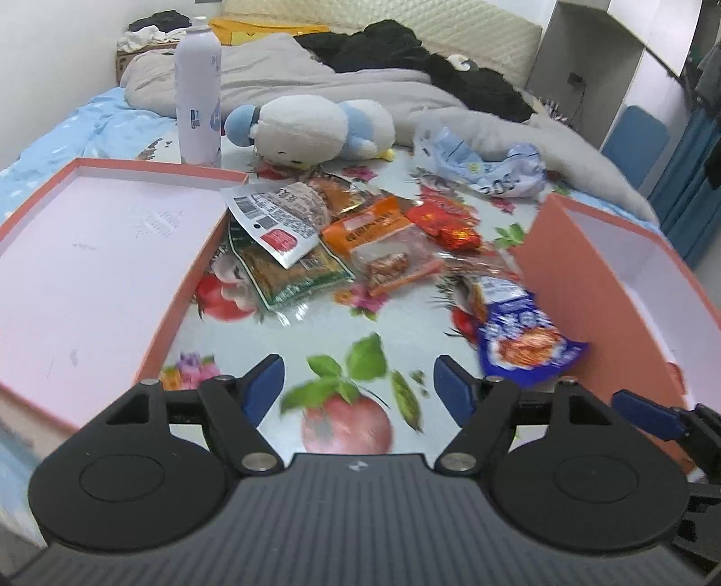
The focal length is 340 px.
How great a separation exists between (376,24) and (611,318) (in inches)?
50.54

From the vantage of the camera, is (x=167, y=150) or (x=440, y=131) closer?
(x=167, y=150)

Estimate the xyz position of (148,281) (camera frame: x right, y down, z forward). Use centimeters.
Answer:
(-21.0, -0.2, 28.9)

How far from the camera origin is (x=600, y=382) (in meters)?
0.260

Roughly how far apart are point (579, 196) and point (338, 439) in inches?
32.56

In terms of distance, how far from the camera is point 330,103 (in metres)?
0.440

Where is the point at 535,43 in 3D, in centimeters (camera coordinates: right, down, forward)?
(107.0, -146.7, 145.2)

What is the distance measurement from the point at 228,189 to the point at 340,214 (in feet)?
0.447

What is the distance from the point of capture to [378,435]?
0.787 feet

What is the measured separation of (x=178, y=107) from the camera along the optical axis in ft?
1.100

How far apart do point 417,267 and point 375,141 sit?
0.829 feet

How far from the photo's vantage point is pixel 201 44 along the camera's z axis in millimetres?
284

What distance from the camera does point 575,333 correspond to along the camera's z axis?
308mm

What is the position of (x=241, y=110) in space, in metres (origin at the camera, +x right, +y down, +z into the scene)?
(-0.173, -0.253, 0.424)

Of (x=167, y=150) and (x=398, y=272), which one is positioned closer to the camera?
(x=398, y=272)

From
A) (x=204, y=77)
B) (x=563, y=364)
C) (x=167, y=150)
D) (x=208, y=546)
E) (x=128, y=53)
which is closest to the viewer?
(x=208, y=546)

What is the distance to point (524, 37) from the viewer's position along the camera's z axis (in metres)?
1.432

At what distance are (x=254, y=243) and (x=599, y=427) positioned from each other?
34.2 cm

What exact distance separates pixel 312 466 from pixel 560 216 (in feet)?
1.293

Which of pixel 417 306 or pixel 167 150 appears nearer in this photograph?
pixel 417 306

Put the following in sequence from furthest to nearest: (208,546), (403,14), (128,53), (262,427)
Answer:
(403,14), (128,53), (262,427), (208,546)

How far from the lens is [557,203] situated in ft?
1.146

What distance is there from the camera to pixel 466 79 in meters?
0.778
